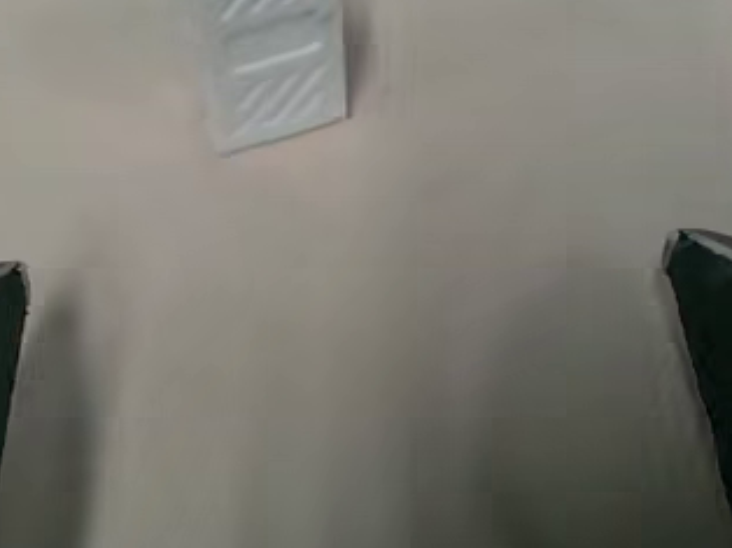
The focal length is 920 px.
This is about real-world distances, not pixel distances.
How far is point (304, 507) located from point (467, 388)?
2.2 centimetres

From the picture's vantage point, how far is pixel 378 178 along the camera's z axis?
0.398ft

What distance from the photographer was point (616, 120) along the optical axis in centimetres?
12.5

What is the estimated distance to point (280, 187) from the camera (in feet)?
0.396

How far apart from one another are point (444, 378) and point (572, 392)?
0.53 inches

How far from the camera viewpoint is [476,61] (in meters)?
0.132

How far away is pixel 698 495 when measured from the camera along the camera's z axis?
0.310 feet

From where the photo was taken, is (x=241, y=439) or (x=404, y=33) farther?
(x=404, y=33)

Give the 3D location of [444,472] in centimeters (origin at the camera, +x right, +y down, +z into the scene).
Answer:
(0.8, 2.0, 9.6)

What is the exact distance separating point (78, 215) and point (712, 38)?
0.300ft

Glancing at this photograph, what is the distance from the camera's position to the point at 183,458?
0.317ft

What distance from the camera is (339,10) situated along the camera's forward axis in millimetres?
111

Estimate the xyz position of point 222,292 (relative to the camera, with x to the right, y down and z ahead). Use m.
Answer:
(-0.017, 0.002, 0.110)

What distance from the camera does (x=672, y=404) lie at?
0.331 ft

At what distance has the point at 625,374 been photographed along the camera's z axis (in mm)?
103

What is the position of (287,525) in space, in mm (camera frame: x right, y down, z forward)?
(-8, 25, 93)

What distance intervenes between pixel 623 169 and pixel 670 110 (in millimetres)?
12
